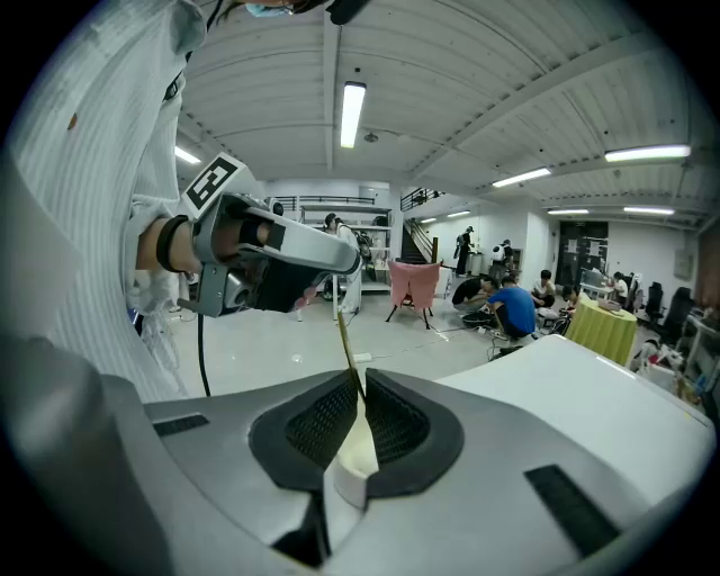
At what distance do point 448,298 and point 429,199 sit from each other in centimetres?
344.1

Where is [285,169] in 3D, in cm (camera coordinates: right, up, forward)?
(-186.1, 280.6, 338.4)

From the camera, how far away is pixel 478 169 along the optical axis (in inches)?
113.49

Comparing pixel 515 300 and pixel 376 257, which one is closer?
pixel 515 300

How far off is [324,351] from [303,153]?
3.70m

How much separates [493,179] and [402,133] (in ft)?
8.95

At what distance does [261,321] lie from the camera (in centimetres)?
229.4

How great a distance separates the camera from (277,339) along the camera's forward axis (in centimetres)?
187.2

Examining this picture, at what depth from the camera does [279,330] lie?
2.08 metres

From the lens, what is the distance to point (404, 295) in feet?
7.12

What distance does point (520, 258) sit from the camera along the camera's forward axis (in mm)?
3764

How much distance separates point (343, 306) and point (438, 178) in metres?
3.96

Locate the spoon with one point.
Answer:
[343,338]

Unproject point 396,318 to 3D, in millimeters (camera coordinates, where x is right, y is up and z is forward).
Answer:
(508, -492, 2524)

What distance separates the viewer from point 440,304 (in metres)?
3.17

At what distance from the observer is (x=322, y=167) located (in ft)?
11.41

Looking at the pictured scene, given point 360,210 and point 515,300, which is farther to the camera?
point 360,210

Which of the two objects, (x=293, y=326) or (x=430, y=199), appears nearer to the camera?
(x=293, y=326)
